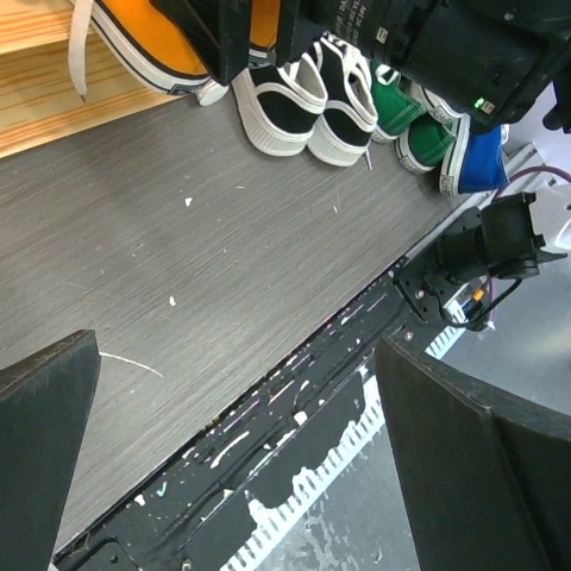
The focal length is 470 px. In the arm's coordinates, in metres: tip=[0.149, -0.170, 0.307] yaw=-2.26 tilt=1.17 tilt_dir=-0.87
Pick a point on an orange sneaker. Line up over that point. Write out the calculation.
Orange sneaker: pixel (140, 36)
Going straight down, the gripper lands at: (103, 381)
Error right in the picture ≈ -0.022 m (measured parallel to the ground, though from here the point appears right of the landing spot)
Error up in the picture ≈ 0.195 m
Picture right, in the arm's axes = (cos(yaw), sin(yaw)) = (cos(-2.26), sin(-2.26)) = (-0.636, -0.772)
Picture up, in the arm's axes = (-sin(yaw), cos(yaw)) = (0.772, -0.636)
Move = error right · picture right + error up · picture up = -0.022 · (-0.636, -0.772) + 0.195 · (0.772, -0.636) = (0.165, -0.107) m
New position = tip + move = (0.149, -0.170) + (0.165, -0.107) = (0.314, -0.277) m
Distance to move = √(0.165² + (-0.107)²) = 0.197 m
Lined up to begin with (within 0.02 m)? 0.197 ≥ 0.02, so no
